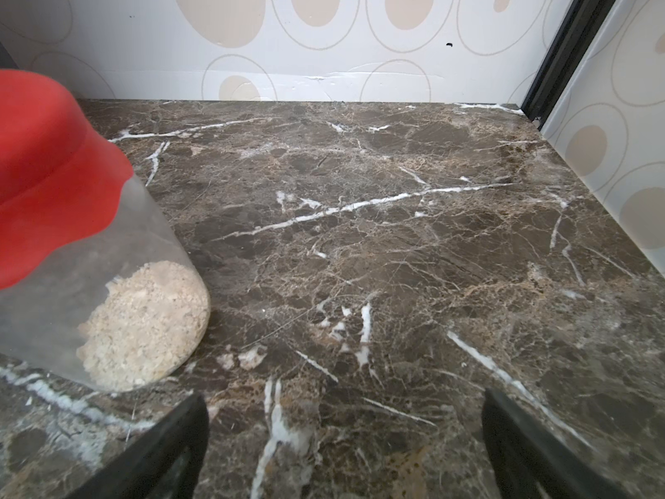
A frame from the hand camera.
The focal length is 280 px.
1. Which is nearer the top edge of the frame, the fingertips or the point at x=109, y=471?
The fingertips are closer to the top edge than the point at x=109, y=471.
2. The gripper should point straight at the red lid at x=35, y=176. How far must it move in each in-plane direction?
The planar move that aligns the end effector with the red lid at x=35, y=176 is 8.3 centimetres left and 7.0 centimetres up.
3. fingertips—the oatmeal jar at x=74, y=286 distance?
From the end effector fingertips to the oatmeal jar at x=74, y=286 it is 9.7 centimetres.
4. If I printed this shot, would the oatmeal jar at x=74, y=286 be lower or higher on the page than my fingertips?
The oatmeal jar at x=74, y=286 is higher in the shot.
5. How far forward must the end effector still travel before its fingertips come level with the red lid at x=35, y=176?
The fingertips would come level with the red lid at x=35, y=176 after a forward move of 1.1 centimetres.
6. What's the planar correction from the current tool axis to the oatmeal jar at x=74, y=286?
The sideways and vertical offset from the gripper's axis to the oatmeal jar at x=74, y=286 is 8.9 centimetres left and 3.6 centimetres up.
